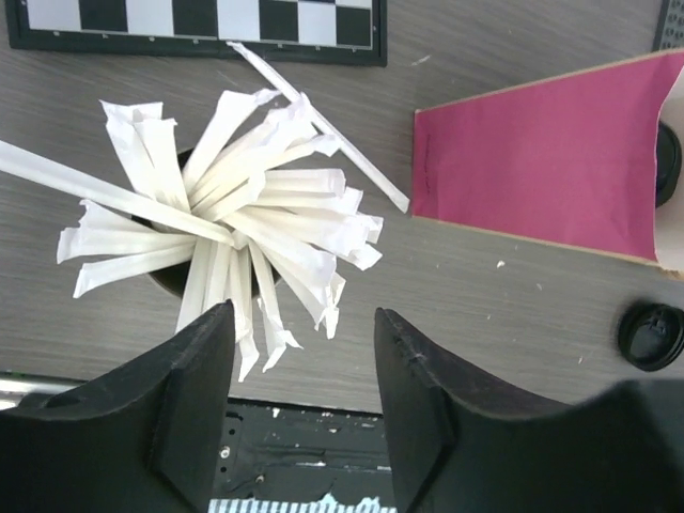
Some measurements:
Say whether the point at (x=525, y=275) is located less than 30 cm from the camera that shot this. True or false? False
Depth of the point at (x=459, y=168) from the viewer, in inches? Looks like 16.3 in.
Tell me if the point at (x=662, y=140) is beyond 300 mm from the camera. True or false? True
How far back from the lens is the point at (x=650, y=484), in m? Its depth is about 0.035 m.
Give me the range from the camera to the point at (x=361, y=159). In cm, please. Maybe 46.6 cm.
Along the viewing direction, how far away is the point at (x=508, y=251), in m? 0.547 m.
